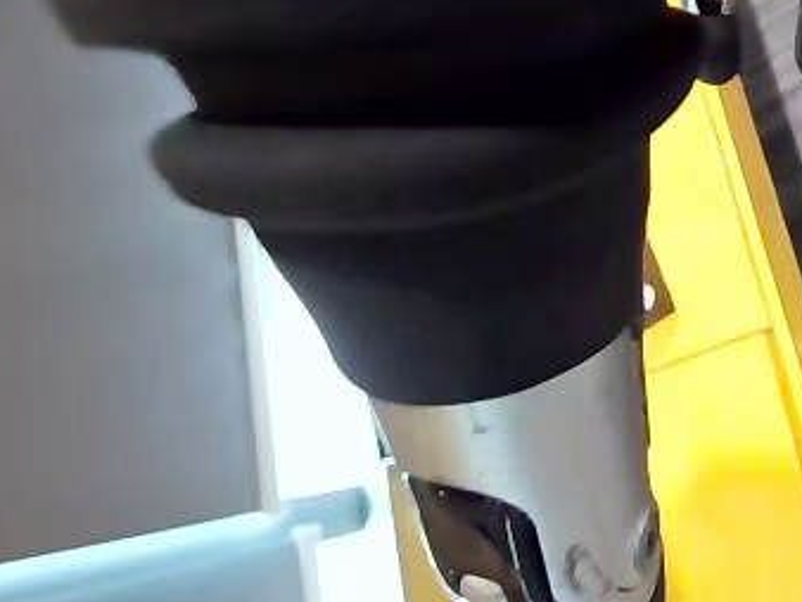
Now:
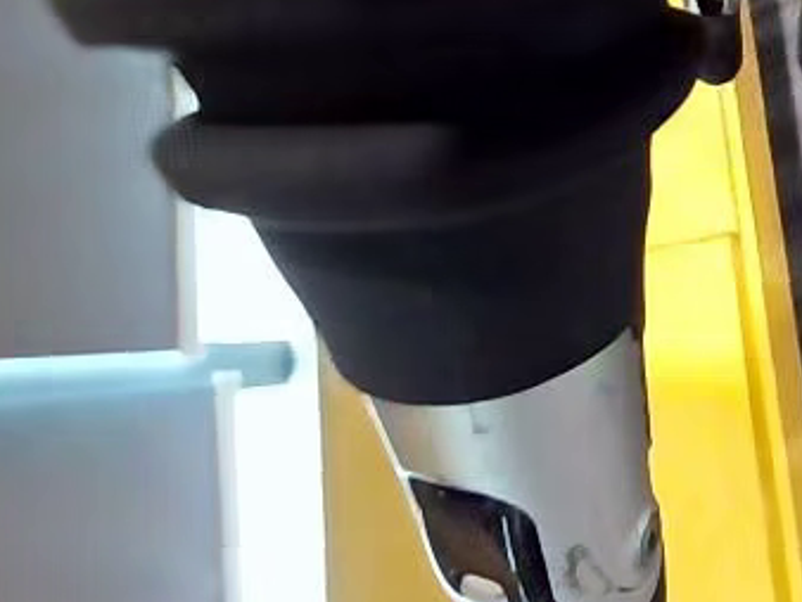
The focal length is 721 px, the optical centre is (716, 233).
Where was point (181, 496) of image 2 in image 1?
out of view
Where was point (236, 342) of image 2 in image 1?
[313, 495]
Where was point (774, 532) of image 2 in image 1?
out of view
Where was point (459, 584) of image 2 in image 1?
on the gripper
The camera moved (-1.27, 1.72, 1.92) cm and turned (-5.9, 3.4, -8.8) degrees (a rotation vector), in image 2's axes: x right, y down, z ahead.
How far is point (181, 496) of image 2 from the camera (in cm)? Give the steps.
Match in image 1: out of view, so can't triangulate
Depth by eye: about 82.9 cm
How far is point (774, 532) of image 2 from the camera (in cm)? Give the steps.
Match in image 1: out of view, so can't triangulate
Depth by eye: about 44.3 cm
